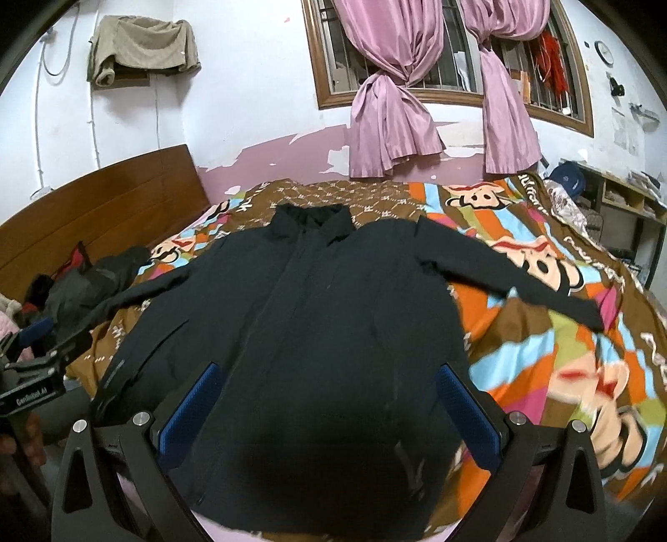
Need depth of the point at (368, 127) from the camera.
A) 107.2 cm B) 56.9 cm
A
What's the distance from my viewpoint to the point at (506, 350)?
A) 23.1 cm B) 49.8 cm
A
From the camera, how far is the point at (492, 171)?
A) 401.9 cm B) 791.9 cm C) 103.5 cm D) 204.0 cm
C
is the camera less than 65 cm away from the point at (416, 127)
A) Yes B) No
B
What's the depth of the point at (216, 258) in this frame?
A) 54.3 cm B) 30.1 cm
A
Tell me if the point at (291, 74) is farther away than the point at (543, 295).
A) Yes B) No
A
